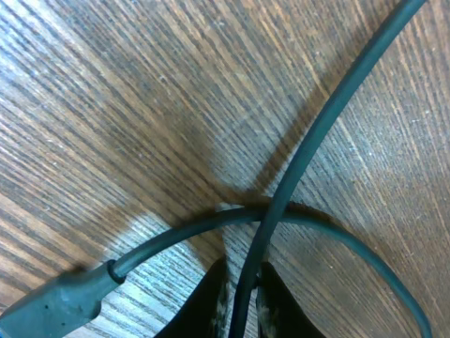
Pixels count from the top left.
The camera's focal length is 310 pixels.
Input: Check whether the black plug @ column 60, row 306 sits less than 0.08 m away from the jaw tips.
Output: yes
